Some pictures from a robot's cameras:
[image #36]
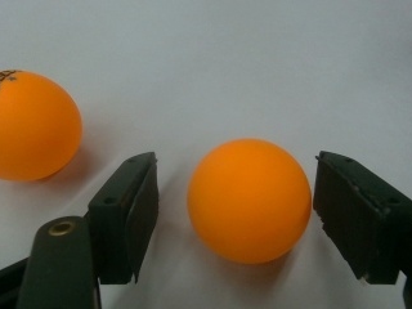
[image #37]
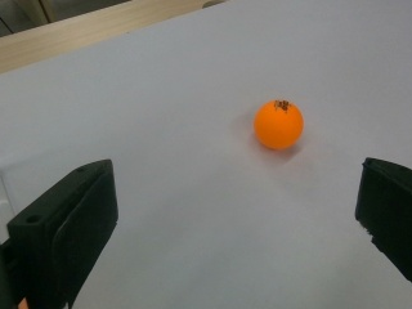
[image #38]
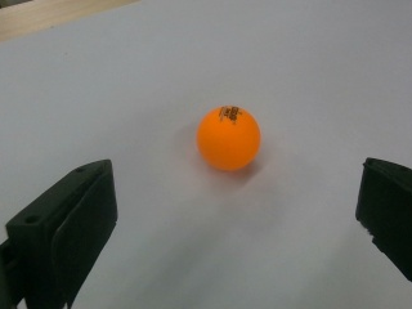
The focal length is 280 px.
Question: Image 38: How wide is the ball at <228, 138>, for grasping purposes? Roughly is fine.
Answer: About 4 centimetres.

